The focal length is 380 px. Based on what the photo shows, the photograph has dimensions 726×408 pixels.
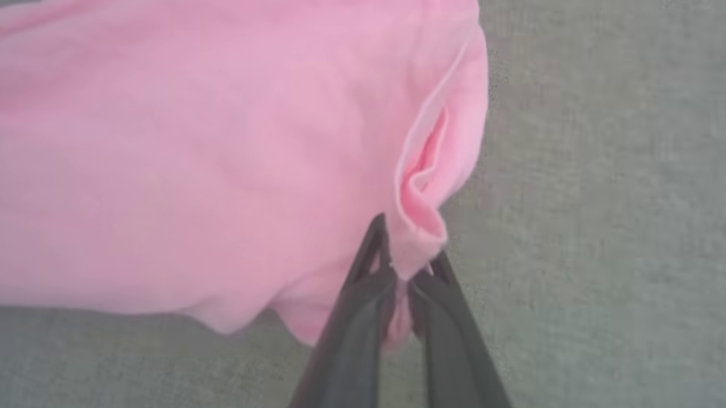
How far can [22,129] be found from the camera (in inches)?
6.61

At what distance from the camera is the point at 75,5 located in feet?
0.595

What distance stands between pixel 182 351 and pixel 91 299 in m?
0.040

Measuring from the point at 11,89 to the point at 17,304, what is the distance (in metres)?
0.095

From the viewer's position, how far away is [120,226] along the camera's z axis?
0.152m

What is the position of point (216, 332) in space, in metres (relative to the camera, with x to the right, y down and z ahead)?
(-0.053, 0.047, 0.145)

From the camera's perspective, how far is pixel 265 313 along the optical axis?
14.2cm

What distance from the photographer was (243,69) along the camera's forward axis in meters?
0.163

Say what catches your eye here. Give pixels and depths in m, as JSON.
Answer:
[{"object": "garment", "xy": [162, 143], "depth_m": 0.159}]

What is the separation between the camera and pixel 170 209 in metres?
0.152

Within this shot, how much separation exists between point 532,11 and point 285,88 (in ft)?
0.387

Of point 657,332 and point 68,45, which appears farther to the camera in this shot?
point 68,45

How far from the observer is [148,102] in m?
0.165

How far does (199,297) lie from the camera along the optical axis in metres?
0.142

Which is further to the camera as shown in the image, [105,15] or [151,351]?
[105,15]

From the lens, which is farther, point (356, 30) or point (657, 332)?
point (356, 30)

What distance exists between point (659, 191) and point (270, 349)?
0.156 m

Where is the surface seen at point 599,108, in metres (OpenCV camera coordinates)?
(0.097, -0.039, 0.149)
